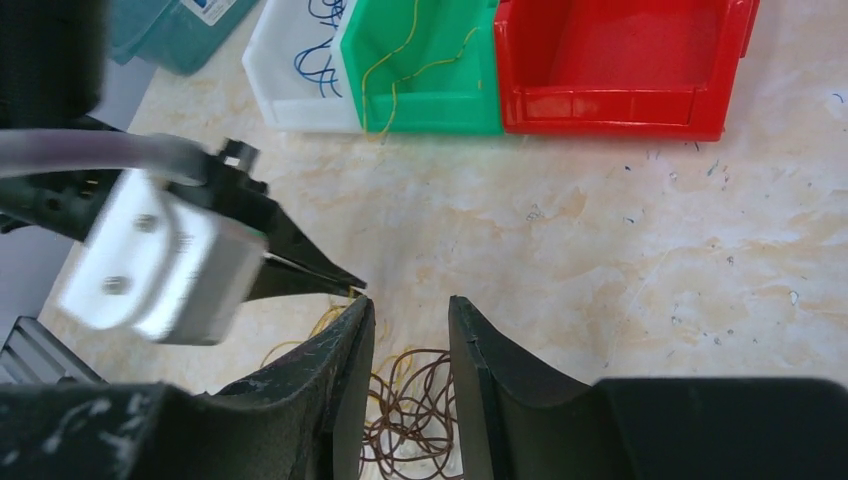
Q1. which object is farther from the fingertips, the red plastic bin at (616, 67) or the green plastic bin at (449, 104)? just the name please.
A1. The red plastic bin

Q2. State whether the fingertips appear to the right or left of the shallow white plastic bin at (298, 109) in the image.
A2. Right

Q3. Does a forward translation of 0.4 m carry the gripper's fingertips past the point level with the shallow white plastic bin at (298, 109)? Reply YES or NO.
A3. YES

